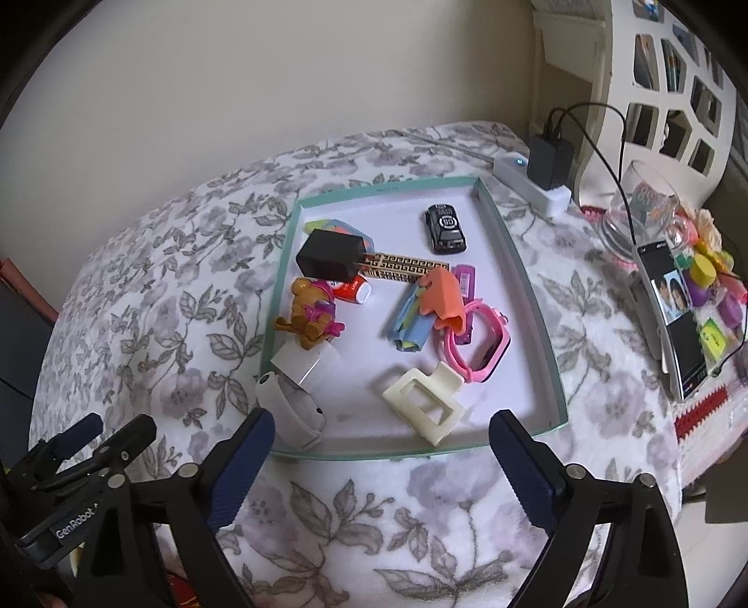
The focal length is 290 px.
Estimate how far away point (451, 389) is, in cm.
19.3
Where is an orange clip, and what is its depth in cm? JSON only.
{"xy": [442, 293], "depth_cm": 20.7}
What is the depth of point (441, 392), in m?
0.194
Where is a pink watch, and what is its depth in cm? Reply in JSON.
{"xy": [481, 349], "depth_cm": 22.7}
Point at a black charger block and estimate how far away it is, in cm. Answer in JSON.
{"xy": [329, 255], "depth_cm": 23.9}
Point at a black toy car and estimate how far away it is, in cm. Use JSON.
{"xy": [444, 228], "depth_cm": 26.2}
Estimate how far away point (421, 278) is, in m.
0.248
